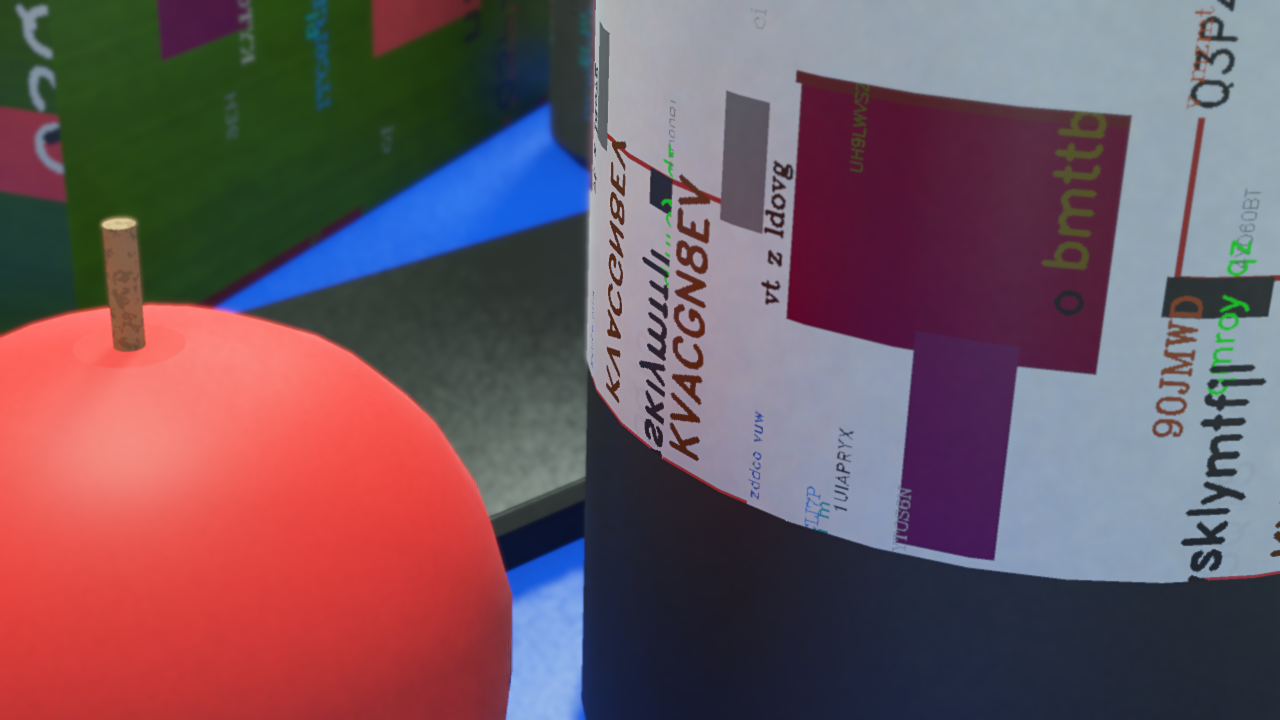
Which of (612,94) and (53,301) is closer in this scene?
(612,94)

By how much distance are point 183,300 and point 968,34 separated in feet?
0.596

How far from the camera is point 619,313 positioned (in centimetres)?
17.1

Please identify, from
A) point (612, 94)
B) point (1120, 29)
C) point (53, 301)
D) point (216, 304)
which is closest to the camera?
point (1120, 29)

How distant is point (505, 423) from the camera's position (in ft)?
0.809

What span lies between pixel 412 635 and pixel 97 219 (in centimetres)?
14.4

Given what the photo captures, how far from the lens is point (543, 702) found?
0.666 feet

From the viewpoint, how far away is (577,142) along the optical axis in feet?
1.191

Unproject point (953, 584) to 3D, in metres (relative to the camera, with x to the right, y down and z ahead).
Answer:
(0.025, 0.018, 0.153)

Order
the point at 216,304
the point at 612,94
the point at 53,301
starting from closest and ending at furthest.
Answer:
the point at 612,94
the point at 53,301
the point at 216,304

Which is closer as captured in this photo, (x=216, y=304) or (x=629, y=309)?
(x=629, y=309)

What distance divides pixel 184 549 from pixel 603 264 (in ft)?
0.178

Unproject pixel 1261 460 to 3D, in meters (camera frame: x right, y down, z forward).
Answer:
(0.048, 0.008, 0.147)

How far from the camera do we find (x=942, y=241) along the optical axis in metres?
0.142

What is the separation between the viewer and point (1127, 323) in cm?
14.1

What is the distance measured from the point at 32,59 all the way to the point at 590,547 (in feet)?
0.376

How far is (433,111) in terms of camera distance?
0.359 metres

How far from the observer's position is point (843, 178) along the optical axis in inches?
5.68

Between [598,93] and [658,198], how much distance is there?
17 millimetres

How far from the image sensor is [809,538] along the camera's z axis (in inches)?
6.20

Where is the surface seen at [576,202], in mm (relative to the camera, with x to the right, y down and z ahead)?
(-12, -29, 353)
